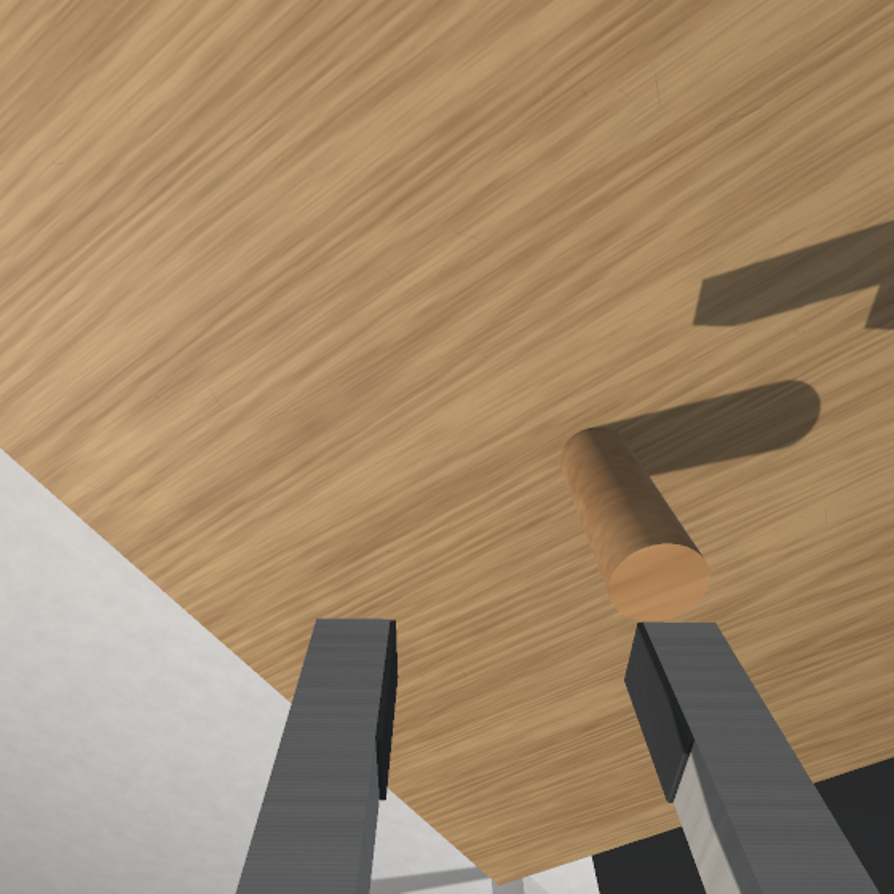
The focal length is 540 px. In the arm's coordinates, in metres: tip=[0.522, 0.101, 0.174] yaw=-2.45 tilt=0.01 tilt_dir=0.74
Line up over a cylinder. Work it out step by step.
Cylinder: at (631, 529)
Spot straight below the gripper: (479, 397)
Error right in the image ~ 0.042 m
Error up in the image ~ -0.014 m
Image right, in the arm's axes = (cos(yaw), sin(yaw)) = (cos(-2.45), sin(-2.45)) = (-0.770, -0.638)
Image up, in the arm's axes = (-sin(yaw), cos(yaw)) = (0.638, -0.770)
Move = error right * image right + error up * image up = 0.042 * (-0.770, -0.638) + (-0.014) * (0.638, -0.770) = (-0.041, -0.016) m
Target = tip + move = (0.522, 0.101) + (-0.041, -0.016) = (0.481, 0.085) m
Distance to move = sqrt((-0.041)**2 + (-0.016)**2) = 0.044 m
Already lined up (within 0.02 m)? 0.044 >= 0.02, so no
